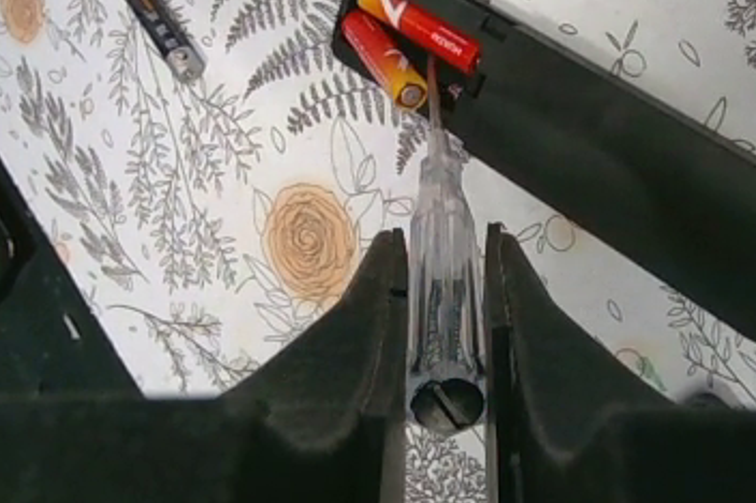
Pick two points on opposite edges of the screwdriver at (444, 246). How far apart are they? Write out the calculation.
Real span ≈ 1.1 cm
Opposite edges: (411, 246), (475, 246)
Span in the image = 475 − 411 = 64 px
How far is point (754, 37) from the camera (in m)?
0.202
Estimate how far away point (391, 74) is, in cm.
22.8
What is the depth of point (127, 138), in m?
0.323
